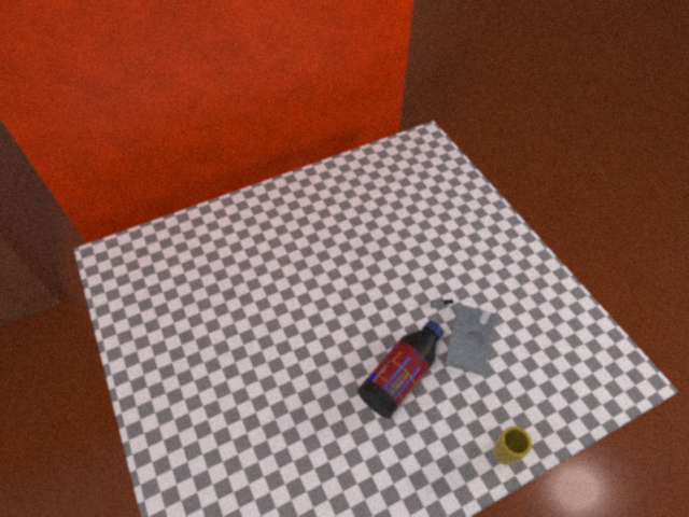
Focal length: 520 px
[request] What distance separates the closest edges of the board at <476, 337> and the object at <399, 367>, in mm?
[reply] 15 mm
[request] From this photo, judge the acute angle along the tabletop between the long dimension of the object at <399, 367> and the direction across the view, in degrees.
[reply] 50°
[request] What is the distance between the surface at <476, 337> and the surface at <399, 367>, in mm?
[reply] 151 mm
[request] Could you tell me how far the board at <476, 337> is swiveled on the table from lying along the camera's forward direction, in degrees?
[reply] 19°
